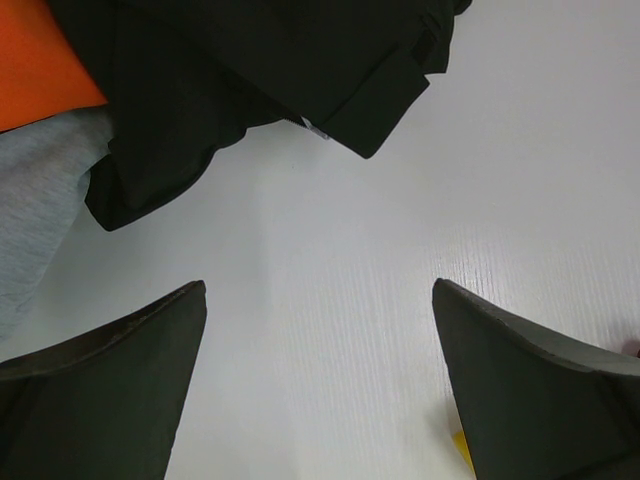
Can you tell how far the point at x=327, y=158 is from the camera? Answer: approx. 13.2 in
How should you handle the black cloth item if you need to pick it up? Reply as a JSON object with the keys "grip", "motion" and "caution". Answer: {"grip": "pinch a fold of the fabric firmly", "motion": "lift slowly so it can hang freely", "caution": "avoid pulling on the zip or dragging the neighbouring cloth along"}
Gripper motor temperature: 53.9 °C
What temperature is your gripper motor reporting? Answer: My gripper motor is reporting 53.9 °C.
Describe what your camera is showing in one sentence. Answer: Black, orange and grey cloth items lie at the upper left of a plain white surface, with two dark gripper fingers at the bottom corners and a bit of something yellow near the right finger.
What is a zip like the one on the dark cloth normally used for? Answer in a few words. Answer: Fastening and unfastening fabric
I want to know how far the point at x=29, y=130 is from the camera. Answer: approx. 9.3 in
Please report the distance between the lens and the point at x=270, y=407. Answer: approx. 12.7 in
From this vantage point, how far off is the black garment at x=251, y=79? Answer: approx. 7.5 in
